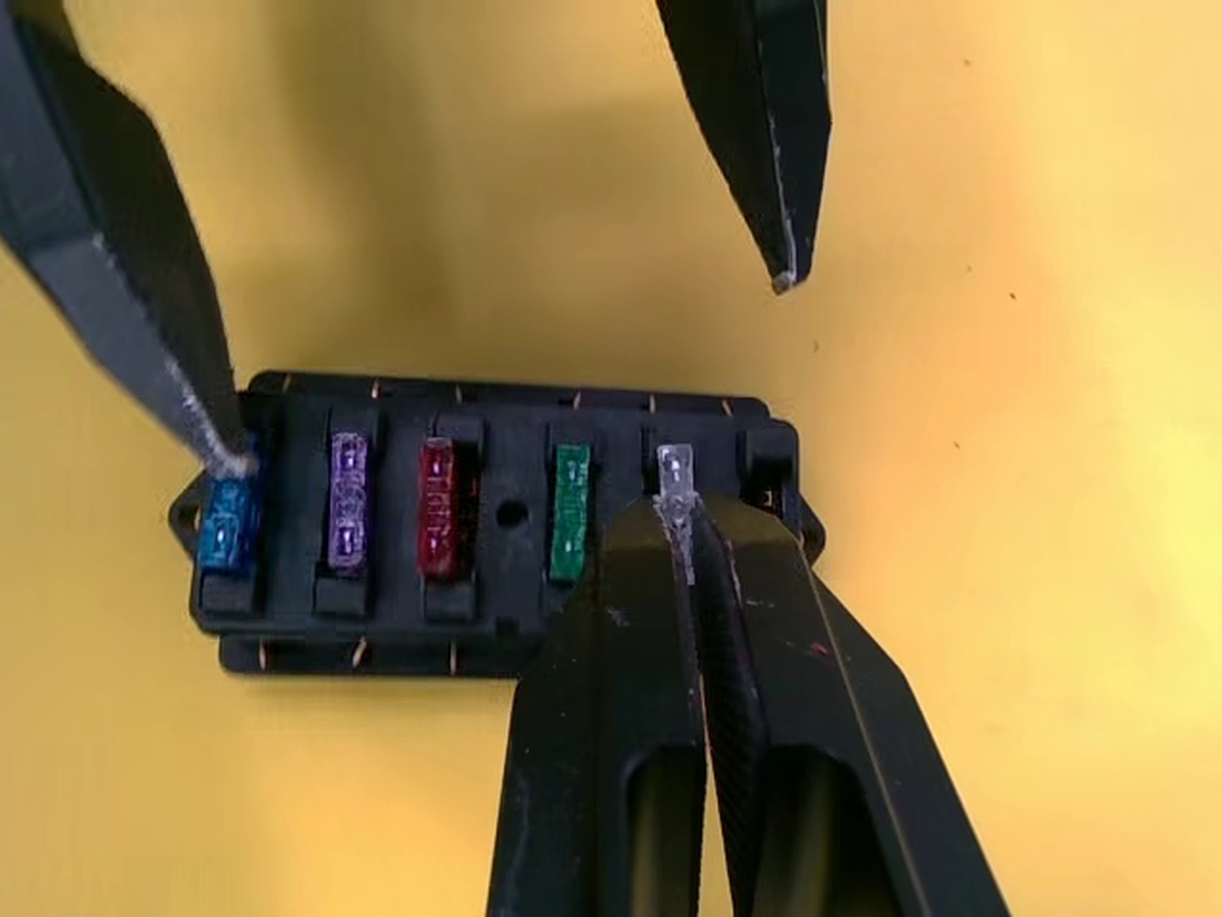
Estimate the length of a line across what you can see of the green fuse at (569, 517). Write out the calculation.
Real span ≈ 2.2 cm
Edges: (567, 583), (573, 444)
Span in the image = sqrt((573 - 567)^2 + (583 - 444)^2) = 139 px
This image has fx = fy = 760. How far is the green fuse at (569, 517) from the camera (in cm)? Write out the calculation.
Distance from the camera = focal length * real span / span in the image = 760 * 2.2 / 139 = 12.0 cm
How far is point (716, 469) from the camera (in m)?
0.12
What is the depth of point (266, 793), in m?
0.12
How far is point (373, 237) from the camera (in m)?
0.14
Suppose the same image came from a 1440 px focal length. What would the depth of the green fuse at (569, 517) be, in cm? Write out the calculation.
Distance from the camera = focal length * real span / span in the image = 1440 * 2.2 / 139 = 22.8 cm
